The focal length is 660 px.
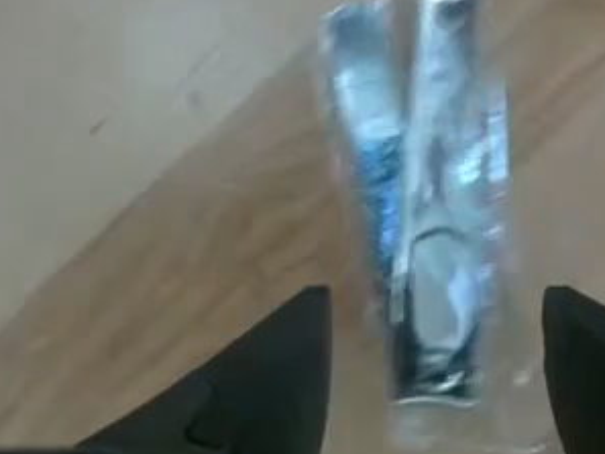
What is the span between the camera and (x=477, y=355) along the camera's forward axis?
0.119 metres

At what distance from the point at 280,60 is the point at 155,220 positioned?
3.9 cm

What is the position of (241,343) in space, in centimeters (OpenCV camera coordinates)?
(-0.7, 1.4, 8.4)

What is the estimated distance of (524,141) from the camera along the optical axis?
128mm

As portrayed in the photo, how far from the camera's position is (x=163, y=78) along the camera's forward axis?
0.131 metres

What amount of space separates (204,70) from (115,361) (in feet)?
0.192

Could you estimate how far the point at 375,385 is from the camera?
13.1 cm

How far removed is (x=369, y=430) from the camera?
0.431 ft

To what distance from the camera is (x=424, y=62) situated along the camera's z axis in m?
0.126

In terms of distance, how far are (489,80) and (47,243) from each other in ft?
0.301

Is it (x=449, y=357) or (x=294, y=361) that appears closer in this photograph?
(x=294, y=361)

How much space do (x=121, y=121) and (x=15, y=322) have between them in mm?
43

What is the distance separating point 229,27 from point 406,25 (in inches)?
1.38

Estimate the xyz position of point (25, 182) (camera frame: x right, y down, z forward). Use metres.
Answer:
(-0.052, -0.009, 0.133)

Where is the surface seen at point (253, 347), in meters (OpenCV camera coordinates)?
(-0.006, 0.014, 0.082)

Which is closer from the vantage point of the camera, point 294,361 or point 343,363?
point 294,361

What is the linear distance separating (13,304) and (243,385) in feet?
0.259

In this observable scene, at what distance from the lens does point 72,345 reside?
5.25 inches

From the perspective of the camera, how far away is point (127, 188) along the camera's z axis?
5.20 inches

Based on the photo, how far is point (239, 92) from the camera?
13.1cm
